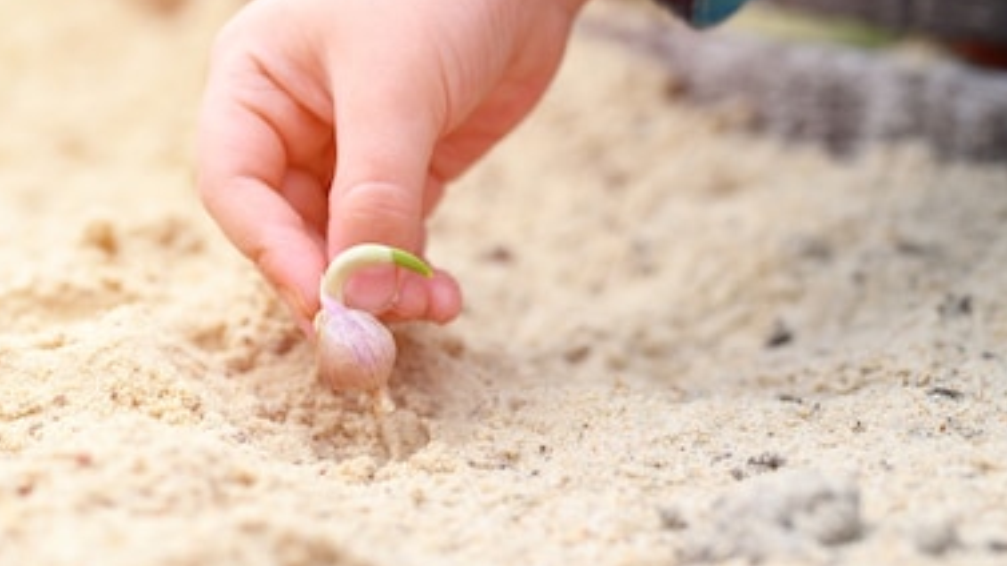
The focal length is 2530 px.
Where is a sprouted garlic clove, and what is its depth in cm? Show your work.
Position in the image: (356, 329)
Edge pixels: (345, 388), (372, 244)
Size in pixels = √((372 − 345)² + (388 − 244)²) = 147 px
Actual size ≈ 3.3 cm
Depth = focal length × actual size / size in pixels = 2530 × 3.3 / 147 = 56.8 cm
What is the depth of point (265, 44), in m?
0.598
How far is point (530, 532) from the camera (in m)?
0.515
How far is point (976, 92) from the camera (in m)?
0.777
